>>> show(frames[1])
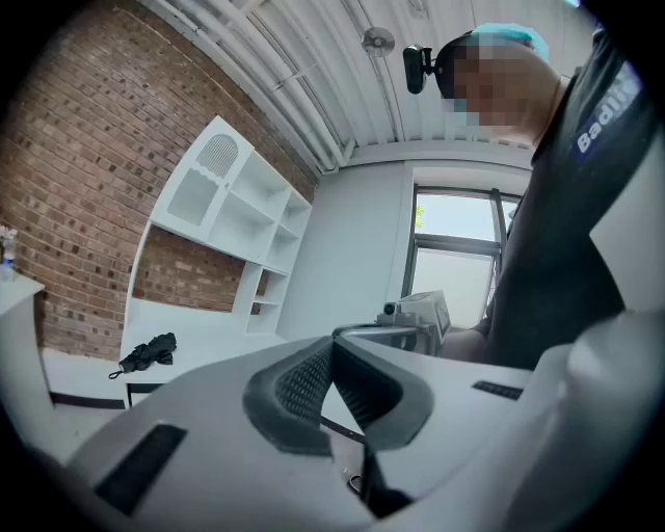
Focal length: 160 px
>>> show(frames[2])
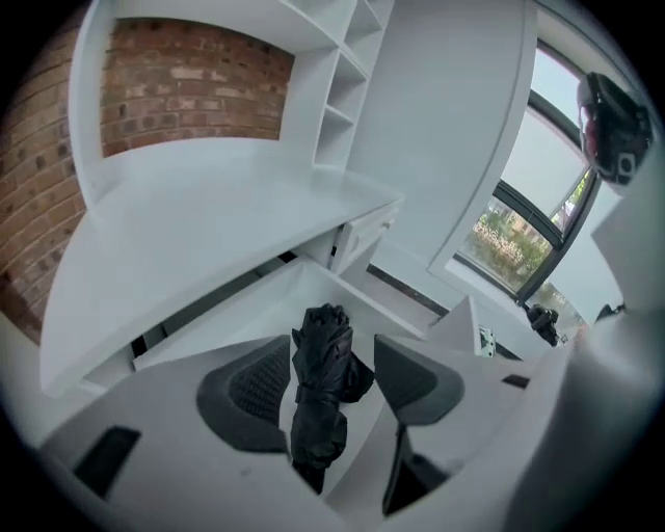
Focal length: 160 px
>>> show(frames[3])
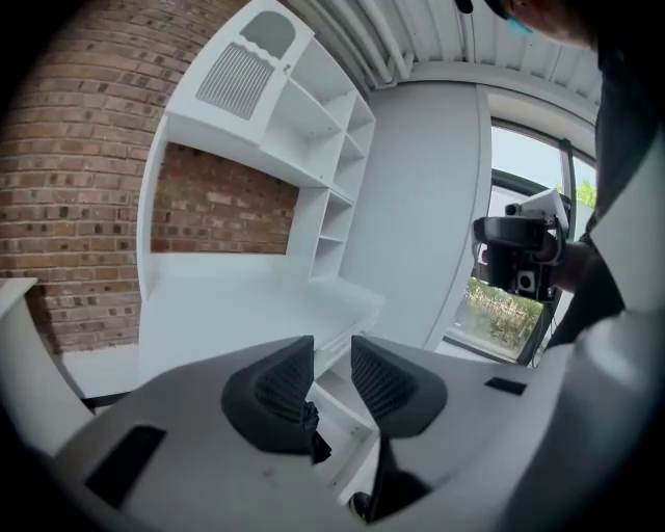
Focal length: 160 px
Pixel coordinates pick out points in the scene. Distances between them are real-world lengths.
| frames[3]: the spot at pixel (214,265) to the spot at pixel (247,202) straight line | 36 centimetres |
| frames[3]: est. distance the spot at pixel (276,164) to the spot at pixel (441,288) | 122 centimetres |
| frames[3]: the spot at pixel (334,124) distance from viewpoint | 63 centimetres |
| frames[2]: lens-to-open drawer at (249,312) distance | 25 centimetres |
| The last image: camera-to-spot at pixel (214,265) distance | 61 centimetres |
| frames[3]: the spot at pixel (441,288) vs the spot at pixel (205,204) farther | The spot at pixel (441,288) |
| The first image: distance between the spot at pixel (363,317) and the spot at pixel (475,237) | 137 centimetres |
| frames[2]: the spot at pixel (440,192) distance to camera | 82 centimetres |
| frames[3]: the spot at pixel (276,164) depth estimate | 56 centimetres |
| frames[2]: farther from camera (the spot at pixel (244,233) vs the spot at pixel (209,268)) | The spot at pixel (244,233) |
